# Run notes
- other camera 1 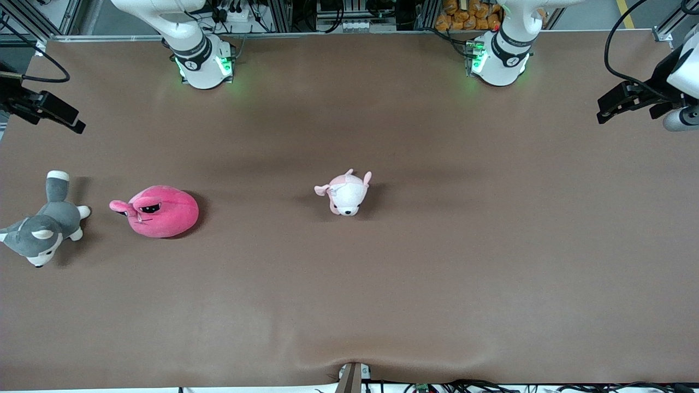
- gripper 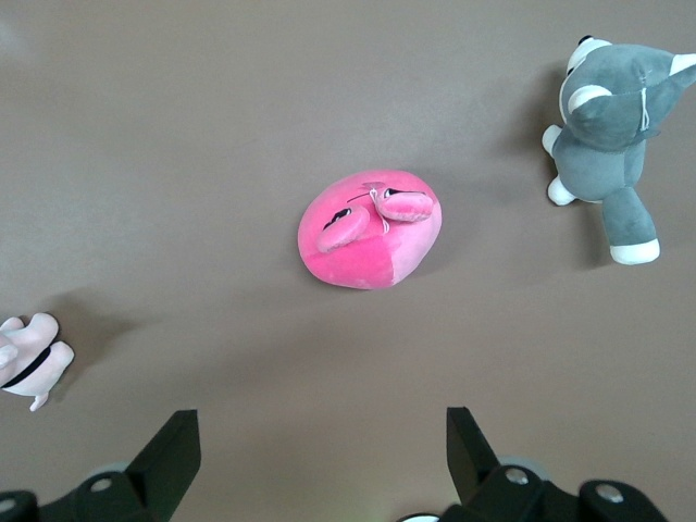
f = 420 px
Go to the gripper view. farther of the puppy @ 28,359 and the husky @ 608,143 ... The puppy.
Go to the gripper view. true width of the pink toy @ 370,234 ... 17.9 cm.
